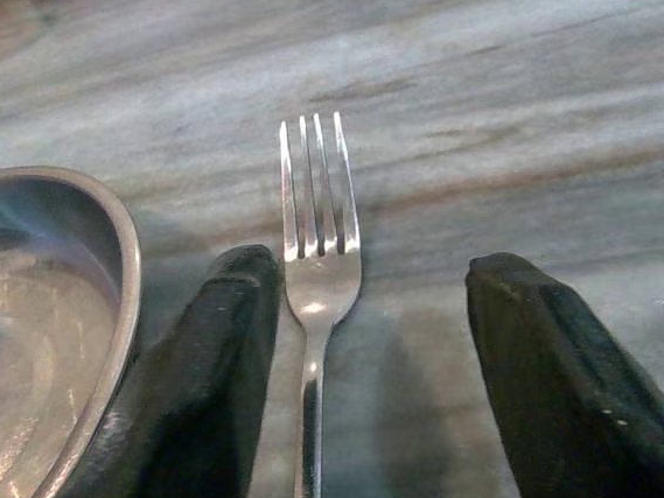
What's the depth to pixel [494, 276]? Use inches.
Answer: 3.7 inches
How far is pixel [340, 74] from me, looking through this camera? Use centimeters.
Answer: 20.3 centimeters
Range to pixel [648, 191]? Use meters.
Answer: 0.126 meters
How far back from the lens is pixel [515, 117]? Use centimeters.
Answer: 15.8 centimeters
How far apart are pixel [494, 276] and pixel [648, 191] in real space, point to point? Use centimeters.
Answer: 6.4 centimeters
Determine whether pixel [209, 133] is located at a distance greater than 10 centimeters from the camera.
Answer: Yes
